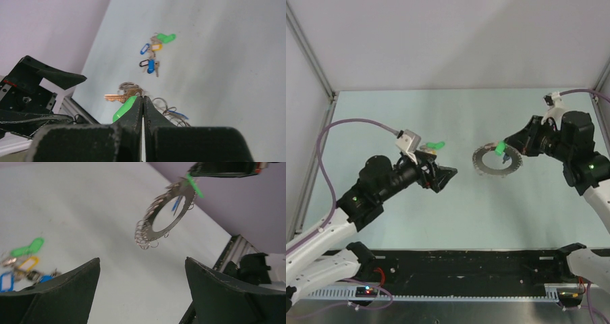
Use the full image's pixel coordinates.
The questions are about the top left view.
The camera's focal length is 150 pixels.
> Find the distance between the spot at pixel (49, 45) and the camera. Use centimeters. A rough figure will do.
Maybe 69 centimeters.
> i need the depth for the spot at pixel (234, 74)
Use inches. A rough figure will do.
Estimated at 14 inches.
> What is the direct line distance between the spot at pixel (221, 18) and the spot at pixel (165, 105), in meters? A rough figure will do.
Somewhere around 0.30 meters.
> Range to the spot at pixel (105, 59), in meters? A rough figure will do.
The depth is 0.68 meters.
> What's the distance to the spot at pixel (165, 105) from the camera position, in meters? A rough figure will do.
It's 0.45 meters away.
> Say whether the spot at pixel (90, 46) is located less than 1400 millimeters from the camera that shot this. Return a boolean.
true
